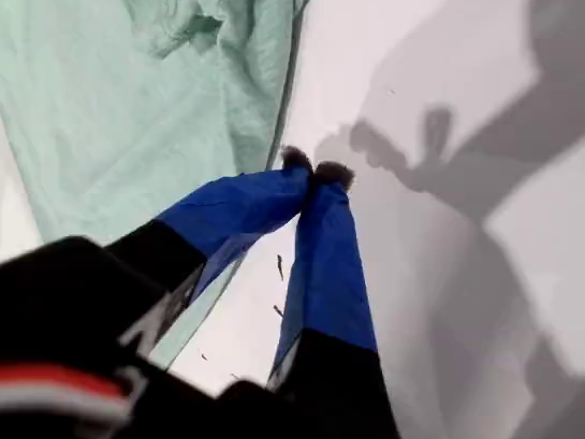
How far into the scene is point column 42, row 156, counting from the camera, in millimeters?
Around 330 millimeters
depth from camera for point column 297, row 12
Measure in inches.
Around 7.9 inches
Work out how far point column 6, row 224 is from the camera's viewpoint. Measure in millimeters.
Around 377 millimeters
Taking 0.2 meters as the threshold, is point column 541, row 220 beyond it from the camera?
Nope
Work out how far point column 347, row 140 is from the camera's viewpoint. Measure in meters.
Around 0.198 meters
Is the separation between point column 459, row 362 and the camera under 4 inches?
Nope
